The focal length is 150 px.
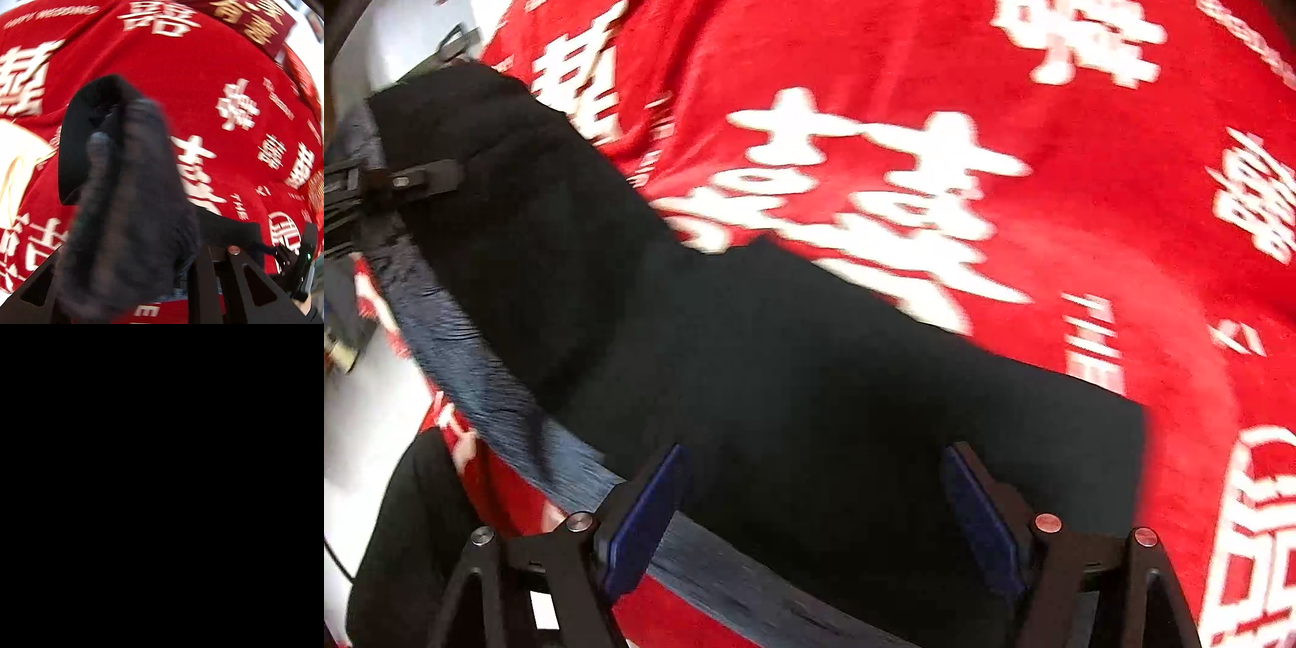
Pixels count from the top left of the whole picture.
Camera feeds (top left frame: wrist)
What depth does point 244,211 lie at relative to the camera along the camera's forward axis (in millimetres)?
418

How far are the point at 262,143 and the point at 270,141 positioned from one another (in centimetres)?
6.1

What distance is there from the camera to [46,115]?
39.2 cm

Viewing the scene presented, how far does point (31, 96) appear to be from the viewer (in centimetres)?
35.5

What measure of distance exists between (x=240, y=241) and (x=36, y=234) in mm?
384

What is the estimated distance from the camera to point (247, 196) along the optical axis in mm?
496

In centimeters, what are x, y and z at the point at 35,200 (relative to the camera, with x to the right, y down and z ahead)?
(-25.8, 7.6, 22.8)

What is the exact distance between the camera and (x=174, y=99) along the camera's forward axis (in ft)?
1.458

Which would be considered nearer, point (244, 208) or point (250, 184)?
point (244, 208)

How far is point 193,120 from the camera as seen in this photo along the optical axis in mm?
479

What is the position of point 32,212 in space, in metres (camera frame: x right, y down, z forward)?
(-0.247, 0.096, 0.204)

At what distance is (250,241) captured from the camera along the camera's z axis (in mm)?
249

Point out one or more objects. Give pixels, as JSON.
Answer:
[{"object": "dark red cushion", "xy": [251, 25]}, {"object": "bunched waistband", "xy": [128, 211]}]

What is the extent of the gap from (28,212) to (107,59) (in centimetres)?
45.2

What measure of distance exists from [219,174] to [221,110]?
0.227 metres

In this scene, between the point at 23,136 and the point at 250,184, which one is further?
the point at 250,184

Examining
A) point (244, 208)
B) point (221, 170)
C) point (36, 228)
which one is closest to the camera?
point (36, 228)

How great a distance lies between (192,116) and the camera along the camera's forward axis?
473 millimetres
